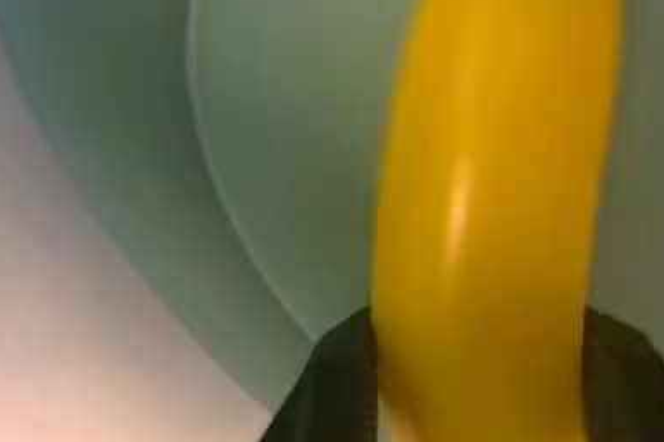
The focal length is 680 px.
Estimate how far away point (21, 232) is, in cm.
12.7
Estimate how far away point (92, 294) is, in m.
0.134
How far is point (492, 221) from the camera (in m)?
0.104
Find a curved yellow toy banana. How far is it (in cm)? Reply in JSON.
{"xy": [507, 78], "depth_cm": 10.0}
